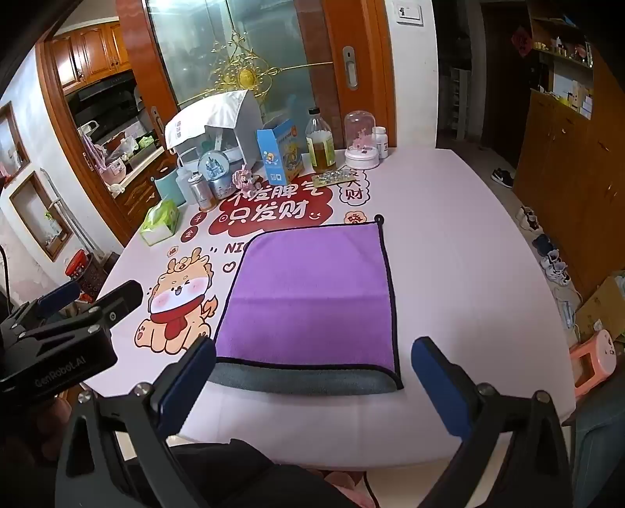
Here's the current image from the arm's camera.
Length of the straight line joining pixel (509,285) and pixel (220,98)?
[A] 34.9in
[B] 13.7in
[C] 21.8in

A

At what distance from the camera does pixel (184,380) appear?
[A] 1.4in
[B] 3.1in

B

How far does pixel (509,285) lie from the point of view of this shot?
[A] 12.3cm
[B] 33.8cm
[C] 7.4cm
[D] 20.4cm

B

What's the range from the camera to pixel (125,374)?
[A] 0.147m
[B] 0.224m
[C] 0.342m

C

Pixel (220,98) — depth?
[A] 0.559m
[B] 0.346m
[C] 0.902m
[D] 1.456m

A

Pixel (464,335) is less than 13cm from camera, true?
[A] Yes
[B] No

B

